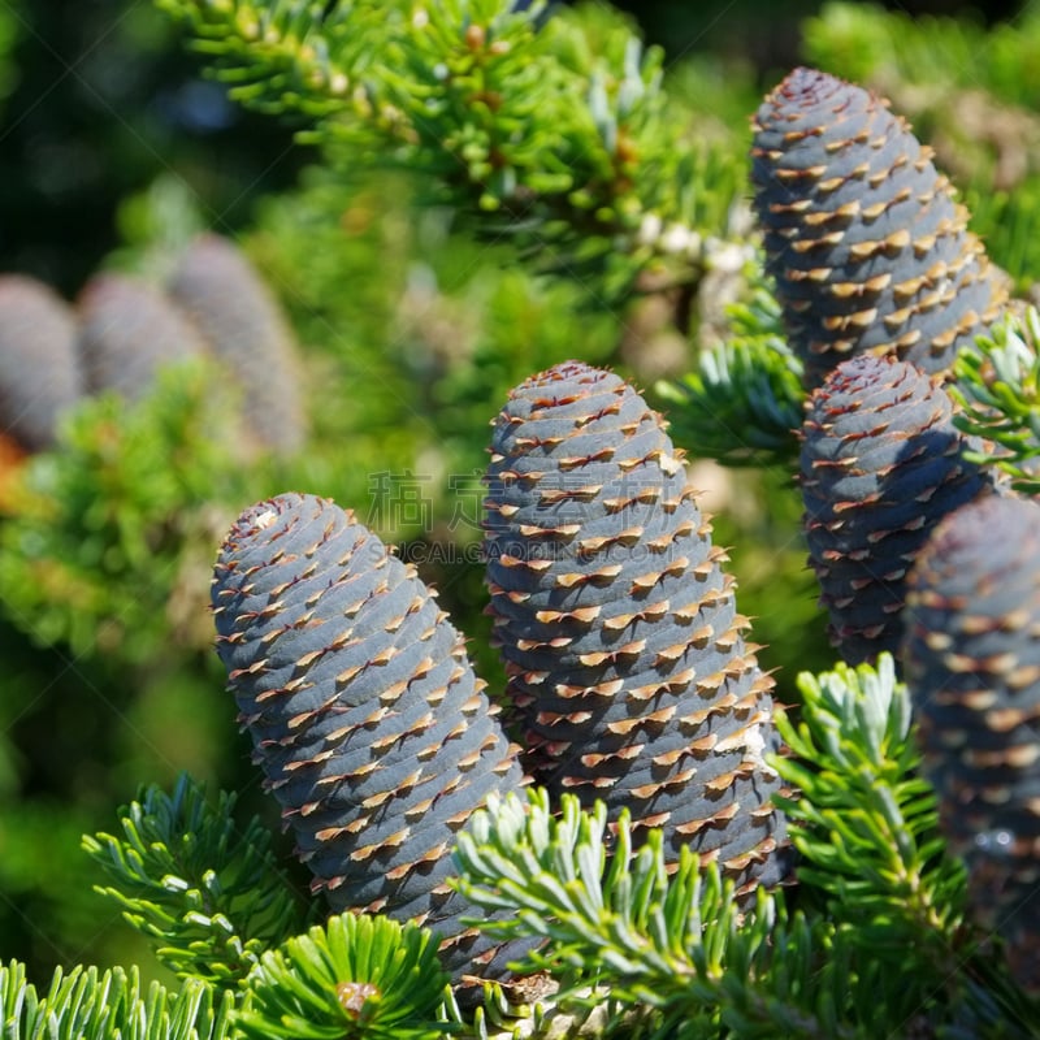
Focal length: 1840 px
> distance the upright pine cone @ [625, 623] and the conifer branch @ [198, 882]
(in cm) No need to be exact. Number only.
6
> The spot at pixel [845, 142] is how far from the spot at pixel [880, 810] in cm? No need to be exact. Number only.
9
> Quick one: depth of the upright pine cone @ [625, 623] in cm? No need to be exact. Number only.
19
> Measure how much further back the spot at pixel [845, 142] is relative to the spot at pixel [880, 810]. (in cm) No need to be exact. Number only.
5
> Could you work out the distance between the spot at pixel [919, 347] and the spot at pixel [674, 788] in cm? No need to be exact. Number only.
6
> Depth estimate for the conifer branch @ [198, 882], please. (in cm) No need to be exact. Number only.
20
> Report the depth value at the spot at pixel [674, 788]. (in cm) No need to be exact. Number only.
19
